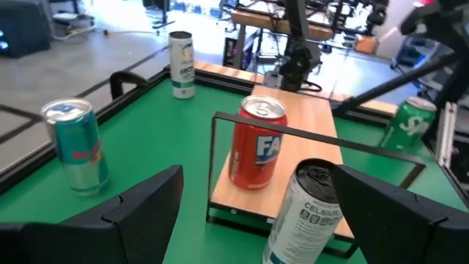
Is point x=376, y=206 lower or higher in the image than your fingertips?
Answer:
Lower
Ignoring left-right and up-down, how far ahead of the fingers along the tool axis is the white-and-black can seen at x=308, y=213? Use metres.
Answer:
0.072 metres
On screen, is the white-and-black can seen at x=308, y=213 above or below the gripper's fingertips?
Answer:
Below
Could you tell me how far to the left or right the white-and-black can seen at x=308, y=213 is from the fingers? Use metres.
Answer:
Right: 0.051 metres
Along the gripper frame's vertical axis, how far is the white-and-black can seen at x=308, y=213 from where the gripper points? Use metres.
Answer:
Down: 0.079 metres
